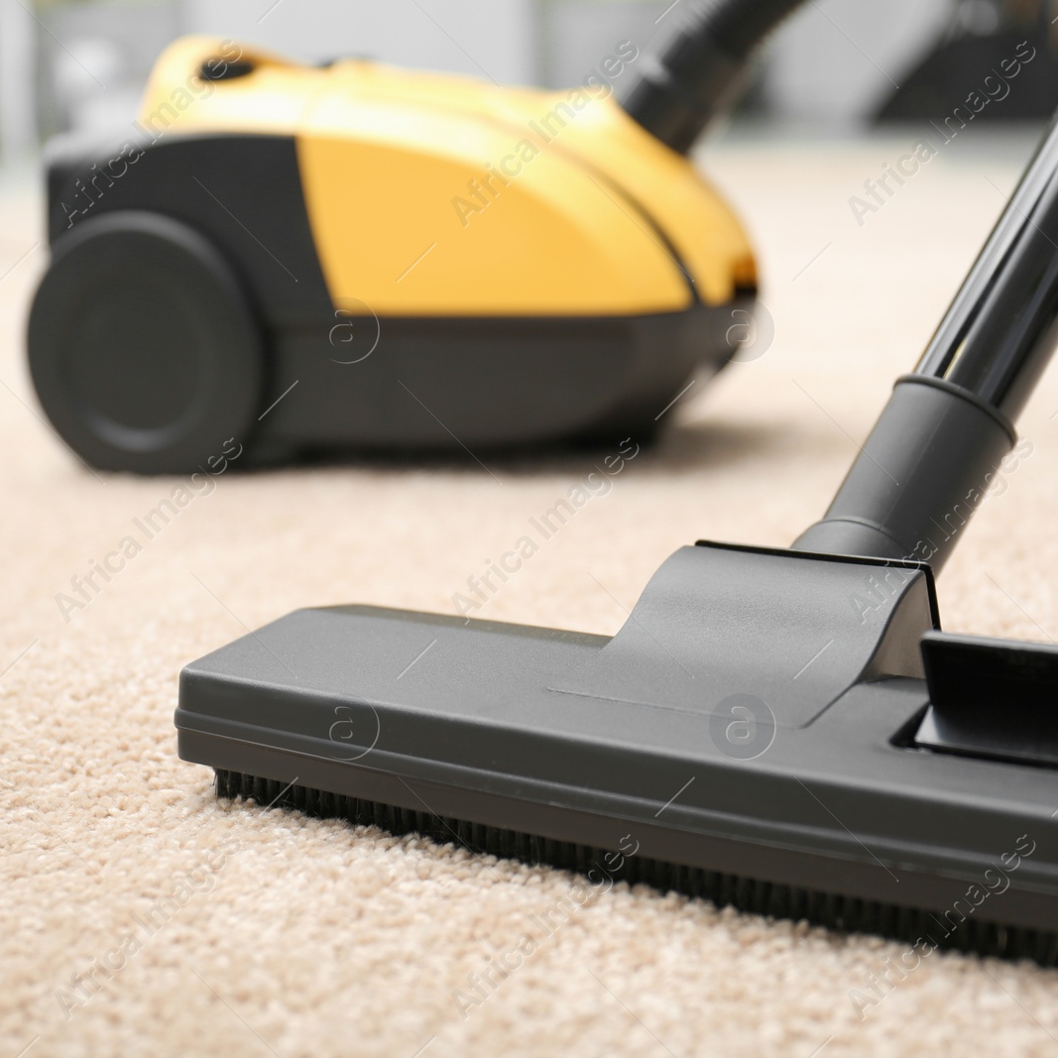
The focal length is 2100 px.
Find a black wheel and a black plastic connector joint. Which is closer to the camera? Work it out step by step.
Black wheel: at (145, 346), depth ≈ 92.6 cm
Black plastic connector joint: at (916, 476), depth ≈ 59.0 cm
Comparison: 59.0 < 92.6
Closer: black plastic connector joint
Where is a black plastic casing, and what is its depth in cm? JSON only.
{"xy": [811, 777], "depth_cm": 50.7}
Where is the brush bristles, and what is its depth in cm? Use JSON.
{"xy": [739, 887], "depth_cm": 52.4}
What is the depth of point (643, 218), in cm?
90.3
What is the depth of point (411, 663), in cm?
56.2
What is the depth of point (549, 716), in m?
0.53
